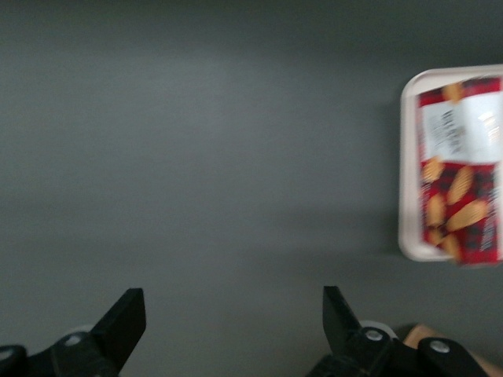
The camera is 45.1 cm above the table.
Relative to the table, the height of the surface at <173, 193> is 0.0 cm.
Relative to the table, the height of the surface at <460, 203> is 8.6 cm.
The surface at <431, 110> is 4.3 cm above the table.
